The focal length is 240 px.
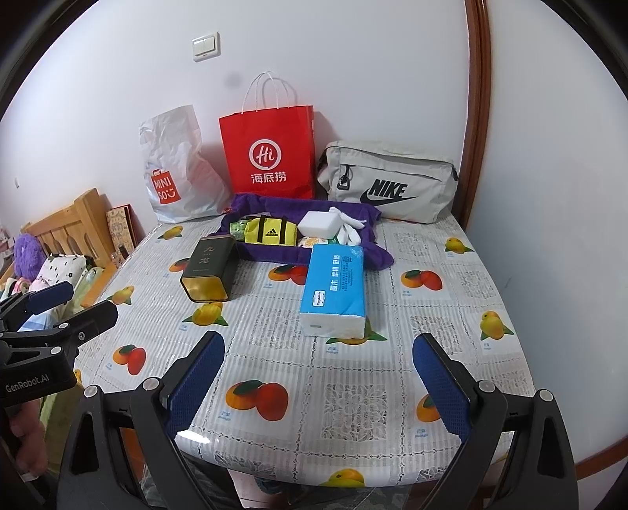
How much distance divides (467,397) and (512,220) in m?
0.643

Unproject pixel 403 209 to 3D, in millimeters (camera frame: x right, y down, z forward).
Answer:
(210, -142, 568)

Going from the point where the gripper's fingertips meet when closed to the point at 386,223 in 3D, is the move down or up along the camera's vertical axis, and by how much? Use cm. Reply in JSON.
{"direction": "up", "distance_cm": 14.2}

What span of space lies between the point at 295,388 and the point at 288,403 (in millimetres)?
22

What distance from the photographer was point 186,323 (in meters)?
0.359

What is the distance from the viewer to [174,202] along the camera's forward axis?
0.553m

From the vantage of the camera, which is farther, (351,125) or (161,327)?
(351,125)

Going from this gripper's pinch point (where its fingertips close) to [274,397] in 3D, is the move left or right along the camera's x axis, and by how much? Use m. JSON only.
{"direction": "left", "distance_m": 0.058}

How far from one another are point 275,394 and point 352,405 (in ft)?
0.322

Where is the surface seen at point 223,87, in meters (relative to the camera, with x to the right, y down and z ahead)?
(-0.279, -0.524, 0.521)

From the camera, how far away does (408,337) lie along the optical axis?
33.1cm

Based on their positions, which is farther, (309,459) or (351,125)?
(351,125)

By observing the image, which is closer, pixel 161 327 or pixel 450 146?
pixel 161 327

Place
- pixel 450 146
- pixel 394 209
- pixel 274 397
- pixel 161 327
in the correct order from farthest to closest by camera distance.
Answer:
pixel 450 146, pixel 394 209, pixel 161 327, pixel 274 397

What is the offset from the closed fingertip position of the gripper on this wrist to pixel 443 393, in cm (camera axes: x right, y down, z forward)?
(4.7, 1.3, -5.4)

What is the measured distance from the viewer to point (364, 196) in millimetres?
572

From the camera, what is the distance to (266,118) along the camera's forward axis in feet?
1.634

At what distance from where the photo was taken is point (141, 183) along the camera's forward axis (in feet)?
2.315

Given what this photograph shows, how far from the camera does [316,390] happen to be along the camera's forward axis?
0.917 feet

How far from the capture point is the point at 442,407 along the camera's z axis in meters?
0.074

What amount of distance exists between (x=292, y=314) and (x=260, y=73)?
64.4cm

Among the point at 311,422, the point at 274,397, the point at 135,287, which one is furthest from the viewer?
the point at 135,287

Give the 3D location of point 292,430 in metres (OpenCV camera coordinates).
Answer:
(-0.032, 0.194, 0.238)

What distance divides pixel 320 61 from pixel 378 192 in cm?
41.3

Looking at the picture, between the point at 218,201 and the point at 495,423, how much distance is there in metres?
0.703

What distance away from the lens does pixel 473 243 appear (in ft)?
2.254

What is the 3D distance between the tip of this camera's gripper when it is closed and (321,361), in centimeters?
20.5
